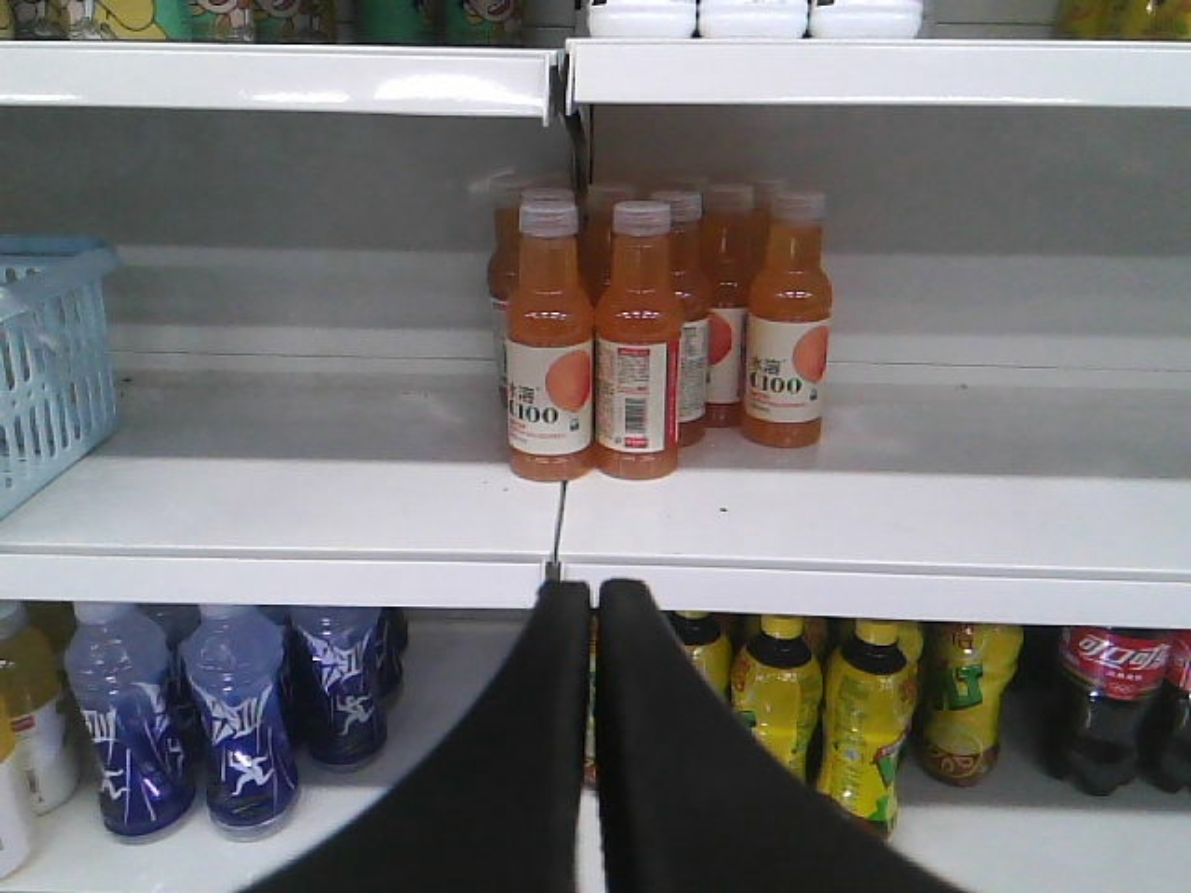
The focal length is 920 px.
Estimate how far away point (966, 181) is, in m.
0.813
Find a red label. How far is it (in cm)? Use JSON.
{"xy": [1119, 665], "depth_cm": 73.3}
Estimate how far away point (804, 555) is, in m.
0.577
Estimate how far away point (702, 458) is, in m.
0.712
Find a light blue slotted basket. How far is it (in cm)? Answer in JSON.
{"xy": [56, 361], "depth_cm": 64.7}
